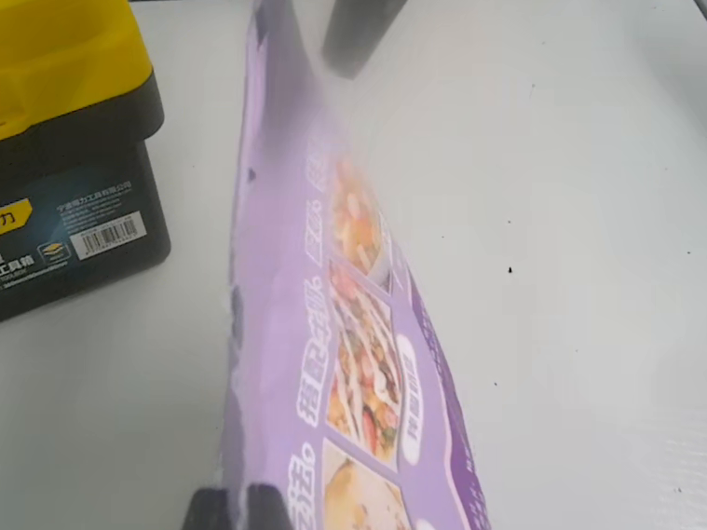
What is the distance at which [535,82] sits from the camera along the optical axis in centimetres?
49.4

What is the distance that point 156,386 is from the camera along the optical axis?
33.6 centimetres

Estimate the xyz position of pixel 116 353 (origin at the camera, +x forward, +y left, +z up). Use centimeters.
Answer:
(34.7, 13.5, -4.6)

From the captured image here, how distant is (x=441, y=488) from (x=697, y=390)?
21.4 centimetres

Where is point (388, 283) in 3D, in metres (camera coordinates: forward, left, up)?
(0.191, -0.008, -0.004)

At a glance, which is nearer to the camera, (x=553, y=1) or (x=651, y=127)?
(x=651, y=127)

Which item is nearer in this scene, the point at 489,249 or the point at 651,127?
the point at 489,249

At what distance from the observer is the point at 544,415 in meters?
0.329

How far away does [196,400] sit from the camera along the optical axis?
0.331 meters

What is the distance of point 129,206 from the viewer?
34.1cm

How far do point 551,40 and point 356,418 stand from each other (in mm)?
457

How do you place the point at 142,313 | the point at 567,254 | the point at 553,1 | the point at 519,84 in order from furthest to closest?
1. the point at 553,1
2. the point at 519,84
3. the point at 567,254
4. the point at 142,313

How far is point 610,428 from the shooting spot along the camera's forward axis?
32.6 centimetres

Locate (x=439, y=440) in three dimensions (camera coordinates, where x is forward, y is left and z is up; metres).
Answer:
(0.180, -0.020, -0.041)

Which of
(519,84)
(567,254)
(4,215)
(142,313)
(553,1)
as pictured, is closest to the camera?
(4,215)

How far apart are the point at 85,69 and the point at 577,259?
286 mm

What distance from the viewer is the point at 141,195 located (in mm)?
340

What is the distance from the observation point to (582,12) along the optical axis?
0.552 m

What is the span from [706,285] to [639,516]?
13.2cm

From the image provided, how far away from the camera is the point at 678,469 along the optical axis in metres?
0.315

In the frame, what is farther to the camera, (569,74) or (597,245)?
(569,74)

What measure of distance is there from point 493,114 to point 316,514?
0.390 m

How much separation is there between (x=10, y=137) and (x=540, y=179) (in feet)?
1.053
